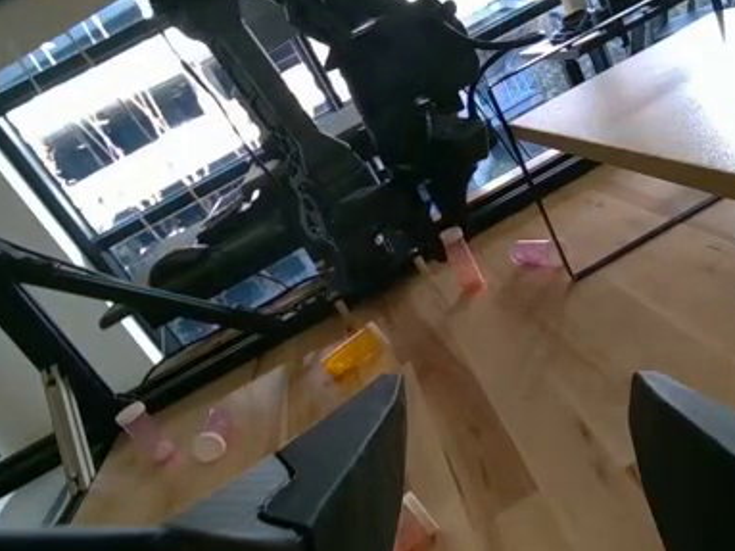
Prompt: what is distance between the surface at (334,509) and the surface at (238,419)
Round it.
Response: approx 59 centimeters

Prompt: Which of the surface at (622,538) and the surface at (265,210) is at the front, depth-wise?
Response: Should be the surface at (622,538).

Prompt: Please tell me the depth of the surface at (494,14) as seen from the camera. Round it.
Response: It's roughly 341 centimeters from the lens.

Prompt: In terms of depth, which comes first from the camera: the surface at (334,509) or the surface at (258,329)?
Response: The surface at (334,509) sits closer.

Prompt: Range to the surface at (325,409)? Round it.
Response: Looks like 55 centimeters.

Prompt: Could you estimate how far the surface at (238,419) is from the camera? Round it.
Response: It's roughly 63 centimeters from the lens.

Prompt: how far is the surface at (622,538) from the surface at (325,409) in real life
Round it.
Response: Best guess: 32 centimeters.

